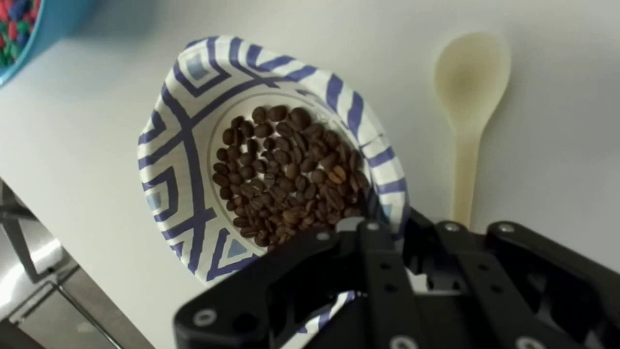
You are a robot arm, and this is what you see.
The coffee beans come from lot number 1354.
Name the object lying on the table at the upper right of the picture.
a pale spoon
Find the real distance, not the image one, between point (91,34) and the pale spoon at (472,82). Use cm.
23.6 cm
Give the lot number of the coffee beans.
lot number 1354
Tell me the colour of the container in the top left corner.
The container in the top left corner is light blue.
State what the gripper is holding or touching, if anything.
the rim of a patterned bowl
